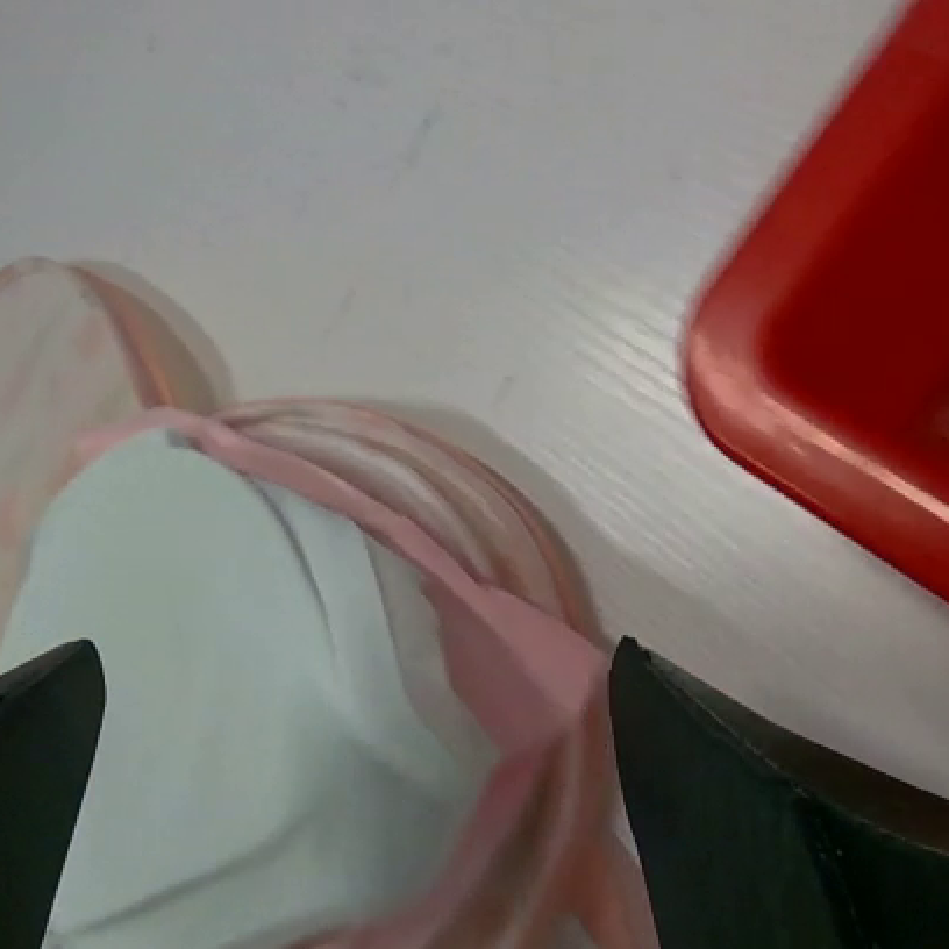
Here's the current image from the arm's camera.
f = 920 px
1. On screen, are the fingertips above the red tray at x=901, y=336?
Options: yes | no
no
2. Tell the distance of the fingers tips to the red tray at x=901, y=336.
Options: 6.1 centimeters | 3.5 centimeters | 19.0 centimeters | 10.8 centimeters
10.8 centimeters
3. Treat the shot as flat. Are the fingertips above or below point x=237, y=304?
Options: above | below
below
